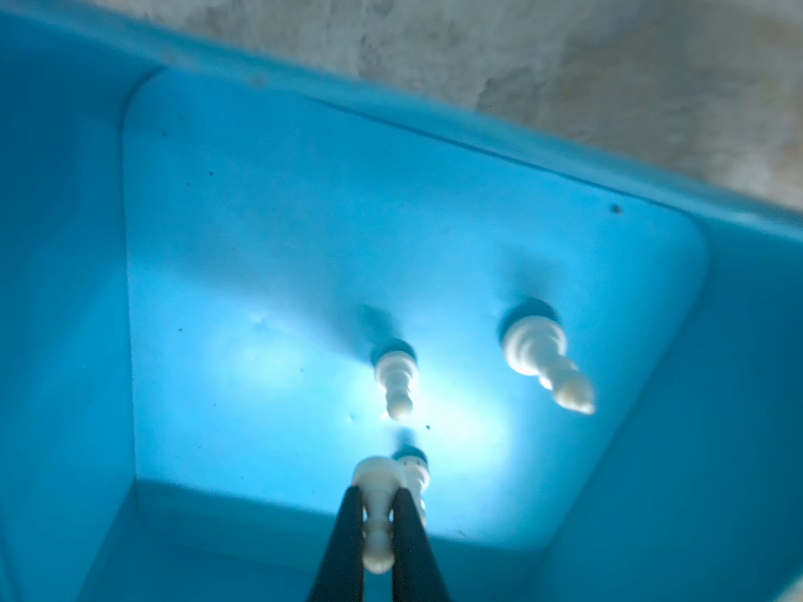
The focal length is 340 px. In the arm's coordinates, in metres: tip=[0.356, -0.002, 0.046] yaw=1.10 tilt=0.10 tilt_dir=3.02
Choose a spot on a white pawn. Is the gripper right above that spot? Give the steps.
White pawn: at (378, 525)
Where the gripper would land: (373, 416)
Error right in the picture ≈ 0.002 m
Error up in the picture ≈ 0.003 m
Picture right, in the arm's axes = (cos(yaw), sin(yaw)) = (cos(1.10), sin(1.10)) = (0.454, 0.891)
Picture up, in the arm's axes = (-sin(yaw), cos(yaw)) = (-0.891, 0.454)
Move = error right * picture right + error up * picture up = 0.002 * (0.454, 0.891) + 0.003 * (-0.891, 0.454) = (-0.002, 0.003) m
New position = tip + move = (0.356, -0.002) + (-0.002, 0.003) = (0.354, 0.001) m
Length of the move = sqrt((-0.002)^2 + 0.003^2) = 0.004 m
Lined up (within 0.02 m)? 0.004 < 0.02, so yes
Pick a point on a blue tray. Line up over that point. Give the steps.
Blue tray: at (29, 261)
Where the gripper would land: (373, 416)
Error right in the picture ≈ -0.074 m
Error up in the picture ≈ 0.063 m
Picture right, in the arm's axes = (cos(yaw), sin(yaw)) = (cos(1.10), sin(1.10)) = (0.454, 0.891)
Picture up, in the arm's axes = (-sin(yaw), cos(yaw)) = (-0.891, 0.454)
Move = error right * picture right + error up * picture up = -0.074 * (0.454, 0.891) + 0.063 * (-0.891, 0.454) = (-0.090, -0.037) m
New position = tip + move = (0.356, -0.002) + (-0.090, -0.037) = (0.266, -0.039) m
Length of the move = sqrt((-0.090)^2 + (-0.037)^2) = 0.097 m
Lined up already (within 0.02 m)? 0.097 >= 0.02, so no
